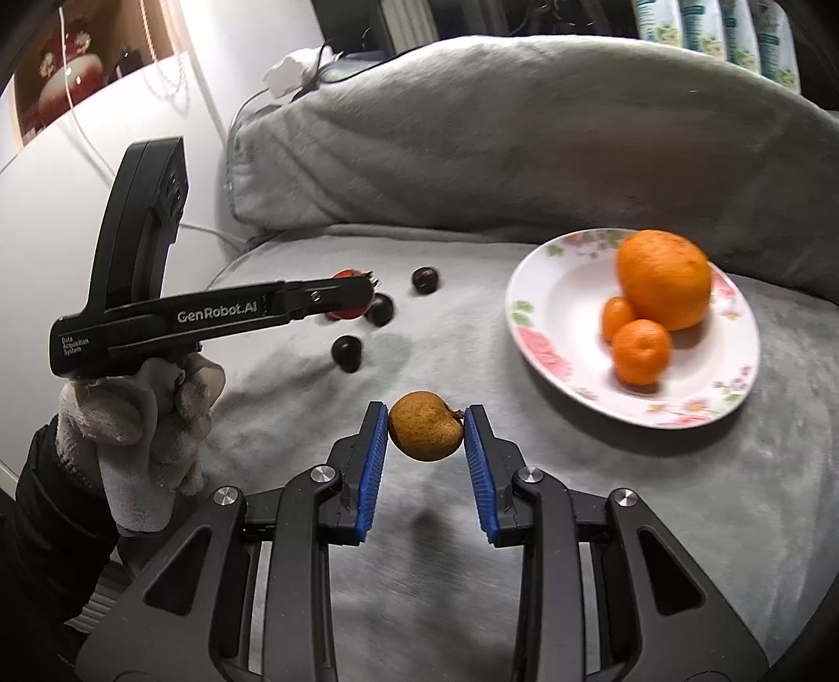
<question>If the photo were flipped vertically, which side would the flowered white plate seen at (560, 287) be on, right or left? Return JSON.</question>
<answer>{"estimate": "right"}</answer>
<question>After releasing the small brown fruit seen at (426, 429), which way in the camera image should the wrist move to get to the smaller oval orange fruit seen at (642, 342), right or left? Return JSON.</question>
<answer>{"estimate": "right"}</answer>
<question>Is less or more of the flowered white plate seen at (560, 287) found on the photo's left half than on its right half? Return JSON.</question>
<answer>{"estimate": "less"}</answer>
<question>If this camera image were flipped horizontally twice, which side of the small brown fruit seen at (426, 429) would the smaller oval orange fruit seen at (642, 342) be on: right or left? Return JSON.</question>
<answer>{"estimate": "right"}</answer>
